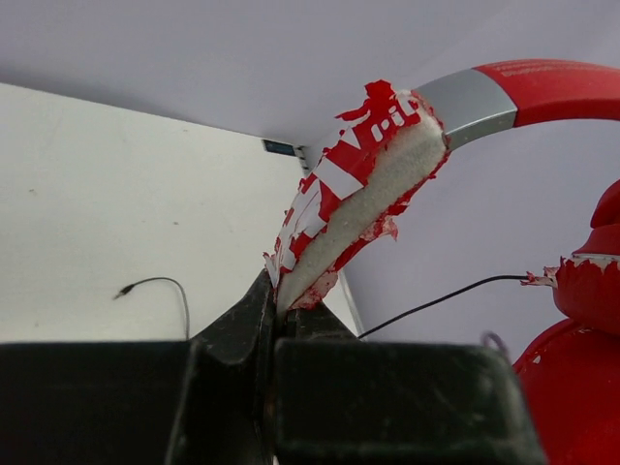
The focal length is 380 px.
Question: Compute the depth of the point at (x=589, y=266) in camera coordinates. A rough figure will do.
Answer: 5 in.

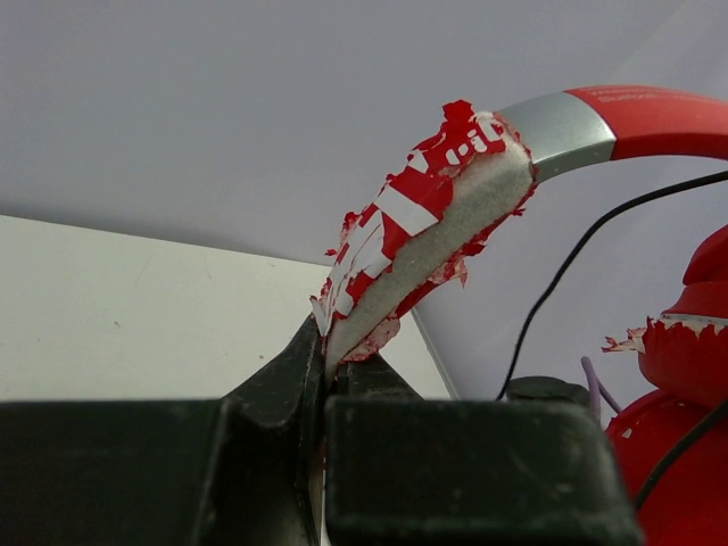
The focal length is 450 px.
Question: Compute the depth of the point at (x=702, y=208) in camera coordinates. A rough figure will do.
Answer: 26 in.

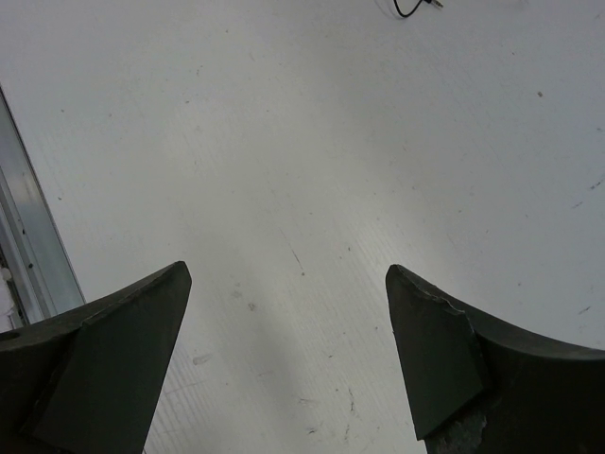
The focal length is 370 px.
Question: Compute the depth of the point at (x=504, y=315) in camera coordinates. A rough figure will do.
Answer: 12 in.

